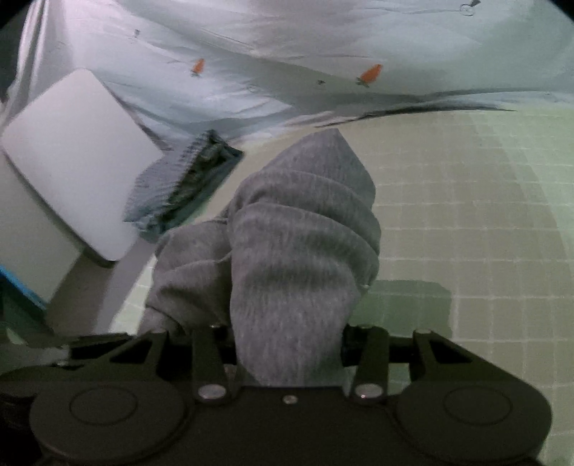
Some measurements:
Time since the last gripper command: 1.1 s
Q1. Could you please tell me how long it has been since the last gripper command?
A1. 1.1 s

Q2. In this image, which is closer: pixel (129,438) or the white board near (79,161)?
A2. pixel (129,438)

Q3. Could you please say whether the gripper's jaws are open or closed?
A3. The gripper's jaws are open, with a wide gap between them and grey cloth in that gap.

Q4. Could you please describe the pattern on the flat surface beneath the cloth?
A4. The surface has a grid pattern of pale lines.

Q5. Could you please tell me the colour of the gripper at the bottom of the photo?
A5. The gripper is black.

